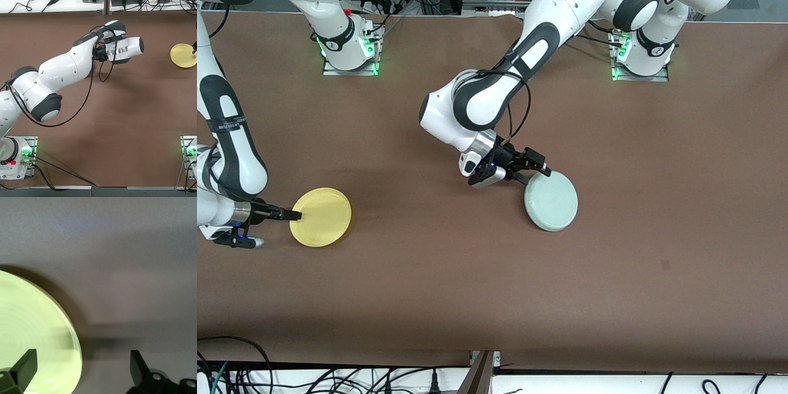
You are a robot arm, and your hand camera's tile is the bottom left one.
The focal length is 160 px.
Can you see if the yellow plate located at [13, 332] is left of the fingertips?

yes

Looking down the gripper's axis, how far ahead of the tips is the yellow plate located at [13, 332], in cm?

1.5 cm

